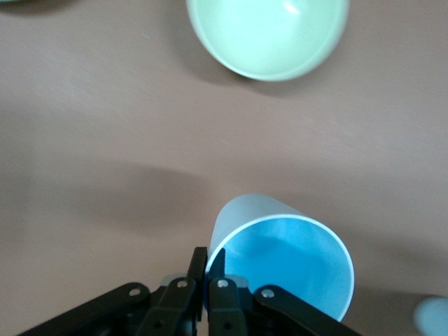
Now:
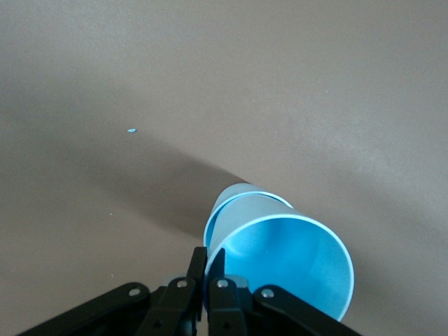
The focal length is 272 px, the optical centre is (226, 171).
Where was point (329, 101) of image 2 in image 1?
out of view
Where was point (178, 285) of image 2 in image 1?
on the gripper
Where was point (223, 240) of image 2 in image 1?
moved
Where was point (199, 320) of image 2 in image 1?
on the gripper
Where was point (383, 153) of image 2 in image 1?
out of view
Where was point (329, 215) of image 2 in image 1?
out of view
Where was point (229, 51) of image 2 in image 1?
[395, 213]
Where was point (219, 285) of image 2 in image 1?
on the gripper
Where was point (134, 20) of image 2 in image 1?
[325, 219]
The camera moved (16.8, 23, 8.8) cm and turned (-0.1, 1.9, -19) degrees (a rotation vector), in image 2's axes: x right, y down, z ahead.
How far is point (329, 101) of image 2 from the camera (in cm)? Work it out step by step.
Same point in image 1: out of view, so can't triangulate
Depth by eye ≈ 26.9 cm
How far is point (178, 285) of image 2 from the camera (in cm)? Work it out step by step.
Same point in image 1: it moves with the camera, so can't triangulate
Depth by eye ≈ 11.7 cm
